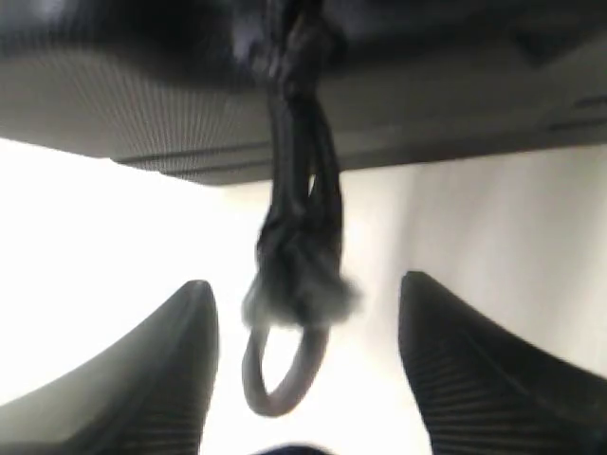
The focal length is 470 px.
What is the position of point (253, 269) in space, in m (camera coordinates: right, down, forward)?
(-0.030, 0.040, 0.292)

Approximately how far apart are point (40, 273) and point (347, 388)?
0.236 metres

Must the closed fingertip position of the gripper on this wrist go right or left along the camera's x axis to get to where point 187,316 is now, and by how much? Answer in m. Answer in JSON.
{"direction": "left", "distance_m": 0.026}

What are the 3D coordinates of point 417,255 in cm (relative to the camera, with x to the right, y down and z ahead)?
(6.5, 2.8, 26.4)

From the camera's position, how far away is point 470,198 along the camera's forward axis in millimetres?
261

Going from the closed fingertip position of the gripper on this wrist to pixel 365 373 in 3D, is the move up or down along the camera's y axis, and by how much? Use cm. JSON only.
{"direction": "down", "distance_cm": 6.1}

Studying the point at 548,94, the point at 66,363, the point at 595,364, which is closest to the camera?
the point at 548,94

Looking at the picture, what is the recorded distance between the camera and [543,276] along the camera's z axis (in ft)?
0.799

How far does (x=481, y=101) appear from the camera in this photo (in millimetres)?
168

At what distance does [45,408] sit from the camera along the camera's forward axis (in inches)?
2.42

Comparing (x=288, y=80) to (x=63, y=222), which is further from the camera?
(x=63, y=222)

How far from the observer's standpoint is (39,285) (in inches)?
13.41

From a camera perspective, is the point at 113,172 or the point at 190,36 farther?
the point at 113,172

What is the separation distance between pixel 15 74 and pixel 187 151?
8.6 centimetres

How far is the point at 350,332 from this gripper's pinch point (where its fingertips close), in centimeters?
15.5

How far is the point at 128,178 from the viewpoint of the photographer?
13.17 inches

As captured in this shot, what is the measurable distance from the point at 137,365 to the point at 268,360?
0.215m

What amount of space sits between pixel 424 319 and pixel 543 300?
0.174m

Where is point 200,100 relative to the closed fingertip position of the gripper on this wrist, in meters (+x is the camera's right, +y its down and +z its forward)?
(-0.033, -0.065, 0.026)

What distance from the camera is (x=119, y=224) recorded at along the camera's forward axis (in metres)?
0.330

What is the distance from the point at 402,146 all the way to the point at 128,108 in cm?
12.8

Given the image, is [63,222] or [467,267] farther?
[63,222]

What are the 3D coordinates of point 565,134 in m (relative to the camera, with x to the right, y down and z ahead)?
(0.125, -0.034, 0.223)

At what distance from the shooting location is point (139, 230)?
0.323 meters

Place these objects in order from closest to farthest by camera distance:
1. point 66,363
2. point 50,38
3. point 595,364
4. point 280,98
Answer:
1. point 50,38
2. point 280,98
3. point 595,364
4. point 66,363

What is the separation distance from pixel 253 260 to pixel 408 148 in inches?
4.78

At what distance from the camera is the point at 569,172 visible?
9.83 inches
